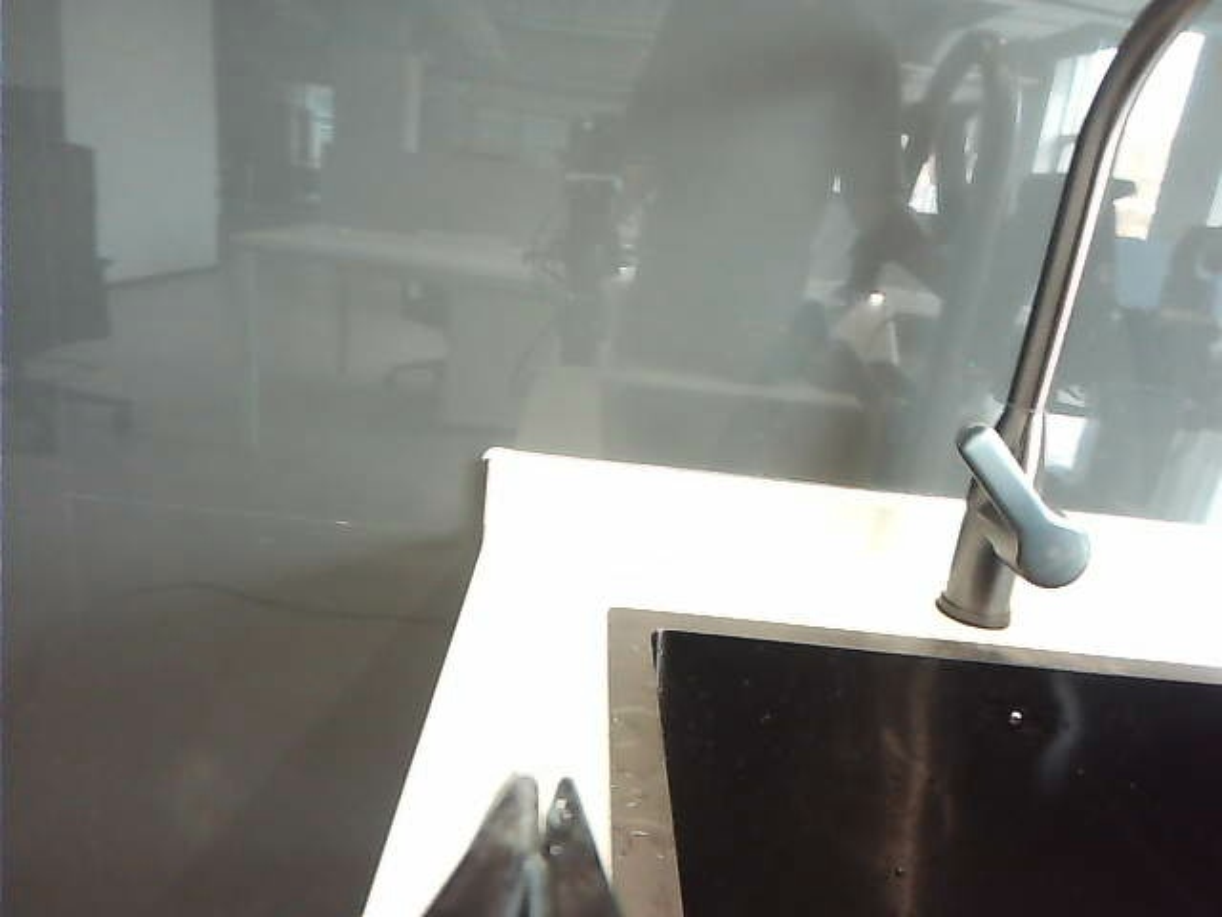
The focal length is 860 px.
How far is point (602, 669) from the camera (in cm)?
45.0
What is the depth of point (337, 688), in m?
0.660
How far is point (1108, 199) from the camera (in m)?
0.578
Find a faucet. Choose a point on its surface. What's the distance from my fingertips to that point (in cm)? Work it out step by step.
Where the fingertips would meet: at (542, 808), depth ≈ 9.5 cm
Faucet: at (1012, 535), depth ≈ 49.5 cm
Ahead = object depth - fingertip depth = 49.5 - 9.5 = 40.0 cm
Right of the fingertips ≈ 22.9 cm
Down from the fingertips ≈ 0.5 cm
Straight-line distance = √(ahead² + right² + down²) = √(40.0² + 22.9² + 0.5²) = 46.1 cm
